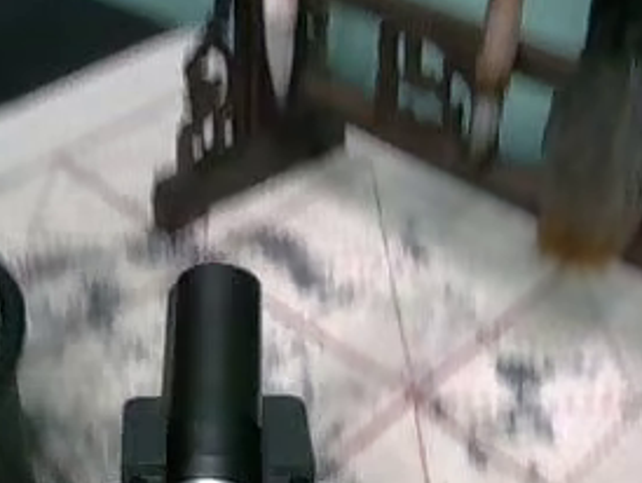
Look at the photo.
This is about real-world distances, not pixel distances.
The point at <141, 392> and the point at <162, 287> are 5.3 cm apart.
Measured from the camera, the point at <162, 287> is 34.7 cm away.
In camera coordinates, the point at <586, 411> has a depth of 31.4 cm.
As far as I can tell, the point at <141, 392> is 30.6 cm from the camera.
